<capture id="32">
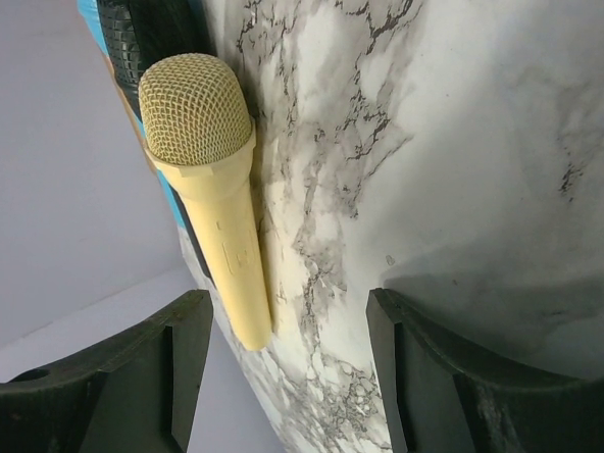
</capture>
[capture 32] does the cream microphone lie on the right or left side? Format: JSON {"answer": "left"}
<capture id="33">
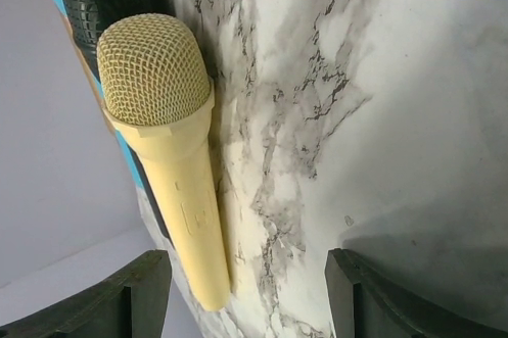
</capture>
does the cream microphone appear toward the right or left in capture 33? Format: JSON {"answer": "left"}
